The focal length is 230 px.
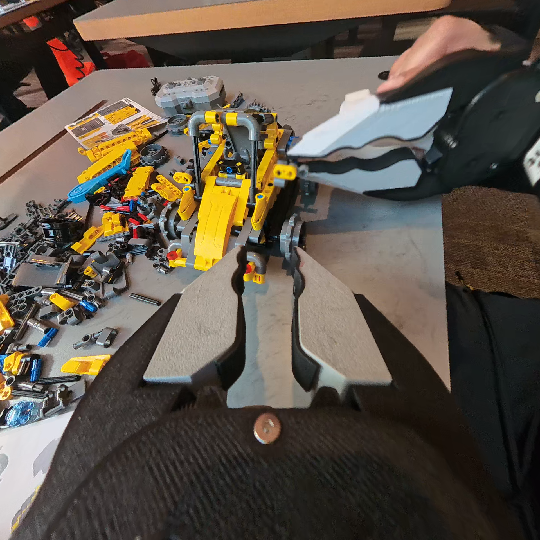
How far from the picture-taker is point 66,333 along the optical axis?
0.635 ft

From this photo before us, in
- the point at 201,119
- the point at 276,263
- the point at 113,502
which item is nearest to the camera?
the point at 113,502

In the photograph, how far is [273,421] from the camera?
0.052 metres

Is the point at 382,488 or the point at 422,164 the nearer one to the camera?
the point at 382,488

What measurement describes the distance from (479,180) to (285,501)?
235 millimetres

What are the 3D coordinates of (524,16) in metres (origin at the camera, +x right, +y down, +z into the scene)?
(0.692, -0.690, 0.617)

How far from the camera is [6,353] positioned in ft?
0.604

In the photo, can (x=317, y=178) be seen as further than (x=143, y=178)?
No

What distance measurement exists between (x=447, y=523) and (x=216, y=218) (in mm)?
173

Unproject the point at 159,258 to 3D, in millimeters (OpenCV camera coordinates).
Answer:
(-104, -10, 214)

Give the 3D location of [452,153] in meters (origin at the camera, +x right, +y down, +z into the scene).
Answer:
(0.127, -0.081, 0.157)

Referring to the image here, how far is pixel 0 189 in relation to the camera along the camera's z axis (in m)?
0.332

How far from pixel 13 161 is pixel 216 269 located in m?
0.507

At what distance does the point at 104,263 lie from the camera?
216mm

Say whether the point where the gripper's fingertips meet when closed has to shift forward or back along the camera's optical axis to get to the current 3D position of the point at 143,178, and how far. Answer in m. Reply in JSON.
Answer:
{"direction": "forward", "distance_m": 0.133}

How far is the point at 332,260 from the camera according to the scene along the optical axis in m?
0.197

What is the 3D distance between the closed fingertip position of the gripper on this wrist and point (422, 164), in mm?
138

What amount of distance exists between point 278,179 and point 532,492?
30.8cm

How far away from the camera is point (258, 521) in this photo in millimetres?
38

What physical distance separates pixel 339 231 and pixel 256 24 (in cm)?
45.9

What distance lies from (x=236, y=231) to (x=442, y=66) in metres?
0.155

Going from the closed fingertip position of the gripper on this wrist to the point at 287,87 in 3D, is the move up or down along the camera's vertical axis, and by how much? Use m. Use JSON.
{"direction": "up", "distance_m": 0.292}

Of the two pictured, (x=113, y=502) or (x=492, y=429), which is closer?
(x=113, y=502)

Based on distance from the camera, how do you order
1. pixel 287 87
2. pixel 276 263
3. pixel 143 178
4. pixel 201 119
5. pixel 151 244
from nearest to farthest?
pixel 201 119, pixel 276 263, pixel 151 244, pixel 143 178, pixel 287 87

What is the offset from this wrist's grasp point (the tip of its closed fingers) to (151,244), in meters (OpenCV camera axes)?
(-0.121, -0.011, 0.080)

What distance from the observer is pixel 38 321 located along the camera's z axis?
7.76 inches

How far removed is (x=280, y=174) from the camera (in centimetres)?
15.5
